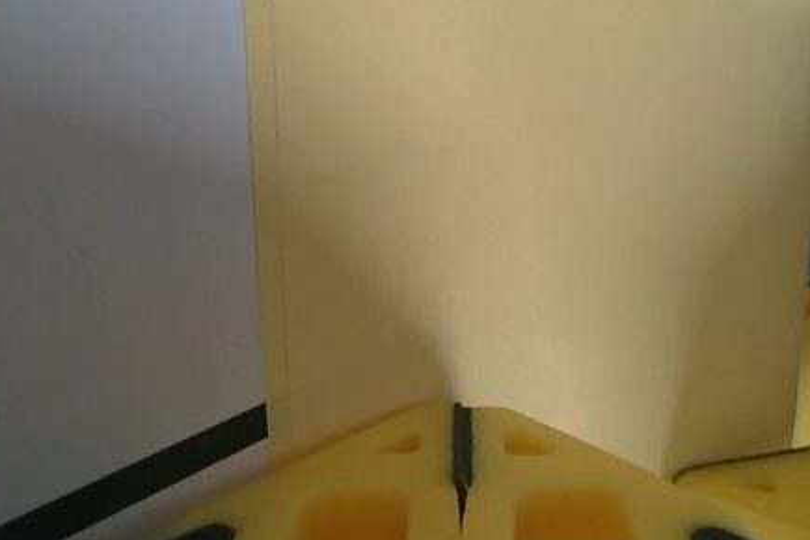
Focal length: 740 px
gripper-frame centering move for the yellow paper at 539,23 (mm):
10 to the right, 48 up
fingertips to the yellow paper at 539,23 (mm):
54
